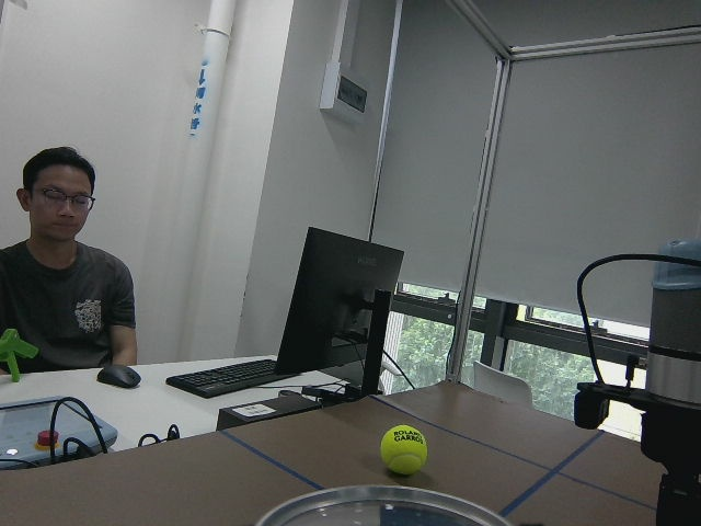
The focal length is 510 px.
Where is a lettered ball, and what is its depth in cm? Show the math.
Pixel: (402, 448)
Edge pixels: (403, 425), (403, 473)
Size in the image = 473 − 425 = 48 px
True size ≈ 6.6 cm
Depth = focal length × true size / size in the image = 510 × 6.6 / 48 = 70.1 cm
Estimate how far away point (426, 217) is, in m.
2.965
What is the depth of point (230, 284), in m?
2.505
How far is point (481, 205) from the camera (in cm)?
140.3
